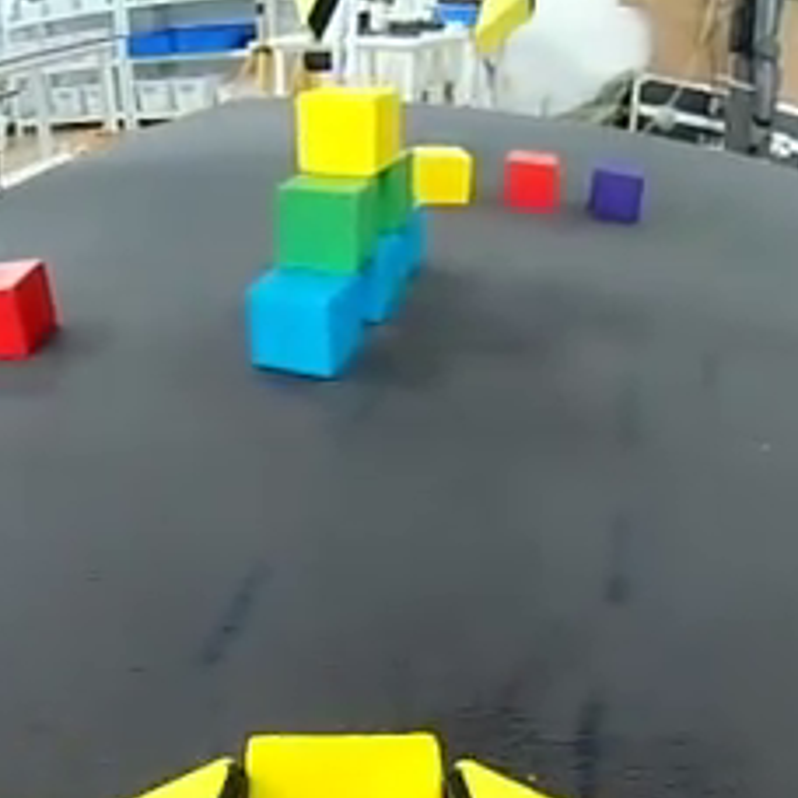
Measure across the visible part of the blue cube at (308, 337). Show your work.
Actual span ≈ 3.6 cm
Edges: (308, 271), (308, 376)
Span in pixels = 376 − 271 = 105 px
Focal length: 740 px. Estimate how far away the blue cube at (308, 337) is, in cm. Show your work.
Depth = focal length × actual span / span in pixels = 740 × 3.6 / 105 = 25.4 cm
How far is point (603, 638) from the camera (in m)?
0.159
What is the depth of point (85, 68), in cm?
427.3
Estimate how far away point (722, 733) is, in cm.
13.8
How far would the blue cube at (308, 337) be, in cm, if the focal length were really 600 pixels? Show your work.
Depth = focal length × actual span / span in pixels = 600 × 3.6 / 105 = 20.6 cm
